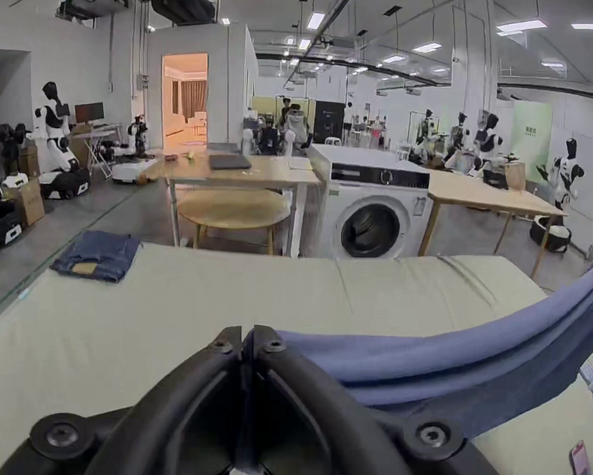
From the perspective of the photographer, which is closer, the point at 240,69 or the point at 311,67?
the point at 240,69

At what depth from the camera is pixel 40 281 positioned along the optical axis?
519mm

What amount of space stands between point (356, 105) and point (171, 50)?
5.14 metres

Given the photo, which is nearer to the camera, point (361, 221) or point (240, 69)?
point (361, 221)

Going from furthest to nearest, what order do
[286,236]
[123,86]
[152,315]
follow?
[123,86] > [286,236] > [152,315]

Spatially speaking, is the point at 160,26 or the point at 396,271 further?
the point at 160,26

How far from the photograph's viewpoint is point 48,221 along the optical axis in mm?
1820

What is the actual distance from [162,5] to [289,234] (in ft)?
16.30

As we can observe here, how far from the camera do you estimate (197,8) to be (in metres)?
3.44

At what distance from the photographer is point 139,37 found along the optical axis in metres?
3.77

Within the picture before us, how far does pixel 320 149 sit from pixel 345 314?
3.550ft

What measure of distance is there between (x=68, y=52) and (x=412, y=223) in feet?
19.15

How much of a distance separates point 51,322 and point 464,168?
6017mm

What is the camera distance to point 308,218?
1.56 metres

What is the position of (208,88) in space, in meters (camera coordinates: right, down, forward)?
(-1.871, -3.362, 4.982)

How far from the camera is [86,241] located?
700 millimetres

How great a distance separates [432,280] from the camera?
34.25 inches

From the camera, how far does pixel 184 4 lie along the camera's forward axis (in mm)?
3152

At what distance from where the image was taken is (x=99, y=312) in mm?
513

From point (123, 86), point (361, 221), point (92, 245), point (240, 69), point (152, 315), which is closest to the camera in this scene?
point (152, 315)

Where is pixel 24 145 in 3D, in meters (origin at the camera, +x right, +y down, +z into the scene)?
(-4.204, -1.397, 2.308)

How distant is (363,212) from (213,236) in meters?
1.26

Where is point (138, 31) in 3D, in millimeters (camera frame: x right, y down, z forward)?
(-3191, -4455, 3630)
